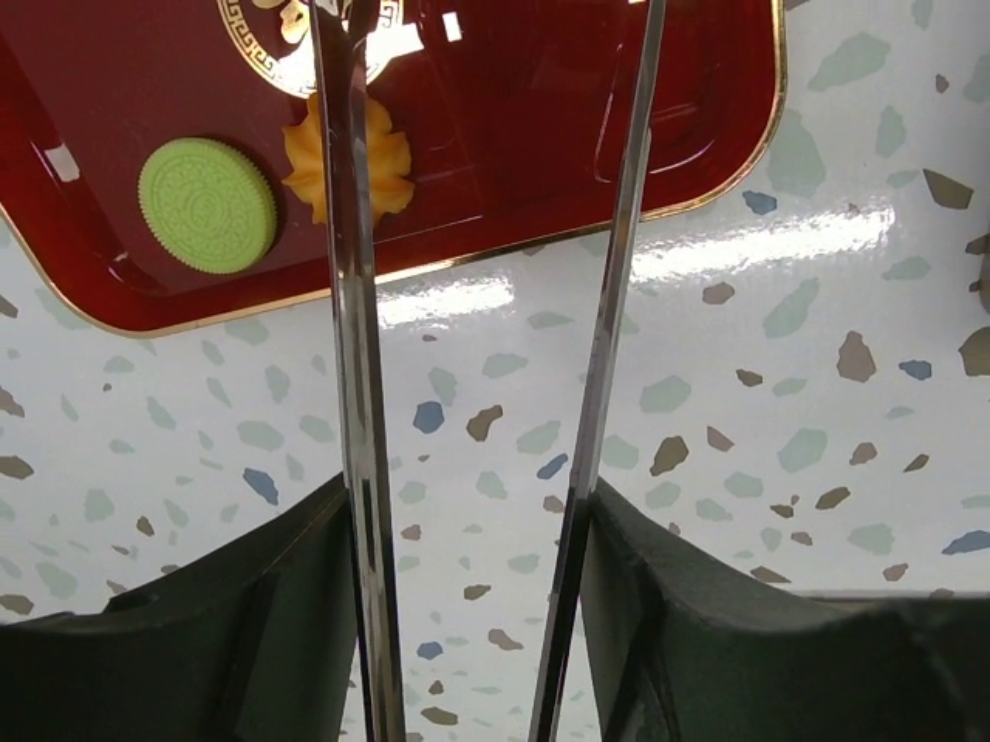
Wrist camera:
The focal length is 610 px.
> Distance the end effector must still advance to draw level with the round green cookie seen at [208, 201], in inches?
It's 3.6in.
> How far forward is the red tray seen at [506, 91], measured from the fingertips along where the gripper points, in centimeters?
I'd say 10.2cm.
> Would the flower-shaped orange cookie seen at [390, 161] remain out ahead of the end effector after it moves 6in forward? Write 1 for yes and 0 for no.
0
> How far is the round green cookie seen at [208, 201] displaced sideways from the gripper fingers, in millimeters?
Close to 88mm left.
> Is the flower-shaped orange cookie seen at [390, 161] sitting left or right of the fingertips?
Hmm, left.
